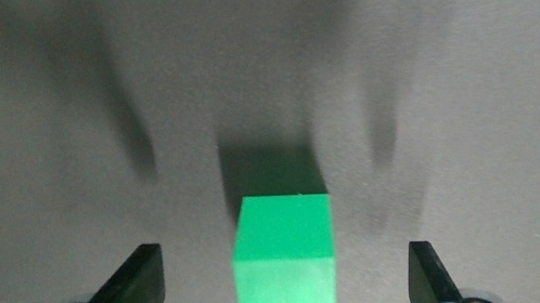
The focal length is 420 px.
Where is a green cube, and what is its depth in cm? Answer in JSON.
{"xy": [284, 264], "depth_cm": 13.6}
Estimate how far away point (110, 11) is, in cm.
13.2
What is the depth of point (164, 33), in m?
0.136
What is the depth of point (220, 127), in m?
0.152
